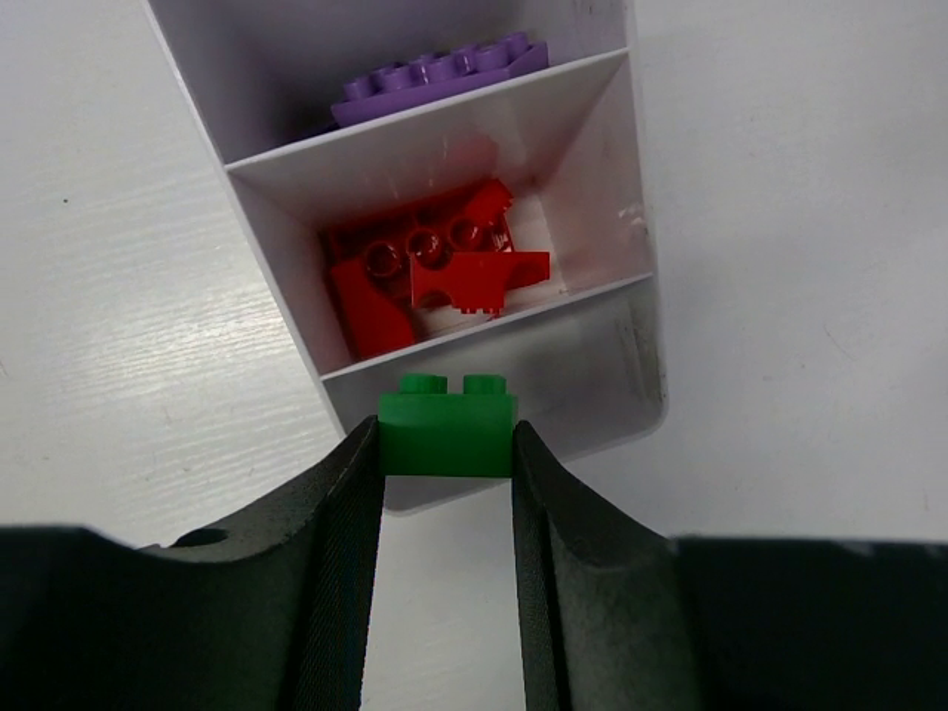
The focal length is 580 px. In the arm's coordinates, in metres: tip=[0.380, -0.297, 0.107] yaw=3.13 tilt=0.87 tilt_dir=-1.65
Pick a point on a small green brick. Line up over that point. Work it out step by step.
Small green brick: pixel (446, 430)
Where the gripper would land: (448, 428)
Offset right in the picture ~ -0.001 m
Offset up in the picture ~ 0.001 m
Picture right, in the arm's axes = (cos(yaw), sin(yaw)) = (cos(3.13), sin(3.13)) = (-1.000, 0.012)
Picture up, in the arm's axes = (-sin(yaw), cos(yaw)) = (-0.012, -1.000)
Move = offset right * picture right + offset up * picture up = -0.001 * (-1.000, 0.012) + 0.001 * (-0.012, -1.000) = (0.001, -0.001) m
Goal = tip + move = (0.380, -0.297) + (0.001, -0.001) = (0.381, -0.298) m
Distance to move = sqrt(0.001**2 + (-0.001)**2) = 0.001 m
Already lined up (within 0.02 m)? 0.001 < 0.02, so yes
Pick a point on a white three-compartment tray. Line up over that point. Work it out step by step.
White three-compartment tray: pixel (640, 304)
Where the gripper would land: (448, 428)
Offset right in the picture ~ 0.055 m
Offset up in the picture ~ 0.034 m
Picture right, in the arm's axes = (cos(yaw), sin(yaw)) = (cos(3.13), sin(3.13)) = (-1.000, 0.012)
Picture up, in the arm's axes = (-sin(yaw), cos(yaw)) = (-0.012, -1.000)
Move = offset right * picture right + offset up * picture up = 0.055 * (-1.000, 0.012) + 0.034 * (-0.012, -1.000) = (-0.055, -0.033) m
Goal = tip + move = (0.380, -0.297) + (-0.055, -0.033) = (0.325, -0.330) m
Distance to move = sqrt((-0.055)**2 + (-0.033)**2) = 0.064 m
Already lined up (within 0.02 m)? 0.064 >= 0.02, so no
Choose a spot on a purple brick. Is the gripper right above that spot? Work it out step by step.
Purple brick: pixel (437, 82)
Where the gripper would land: (448, 428)
Offset right in the picture ~ -0.004 m
Offset up in the picture ~ 0.097 m
Picture right, in the arm's axes = (cos(yaw), sin(yaw)) = (cos(3.13), sin(3.13)) = (-1.000, 0.012)
Picture up, in the arm's axes = (-sin(yaw), cos(yaw)) = (-0.012, -1.000)
Move = offset right * picture right + offset up * picture up = -0.004 * (-1.000, 0.012) + 0.097 * (-0.012, -1.000) = (0.003, -0.097) m
Goal = tip + move = (0.380, -0.297) + (0.003, -0.097) = (0.383, -0.394) m
Distance to move = sqrt(0.003**2 + (-0.097)**2) = 0.097 m
Lined up (within 0.02 m)? 0.097 >= 0.02, so no
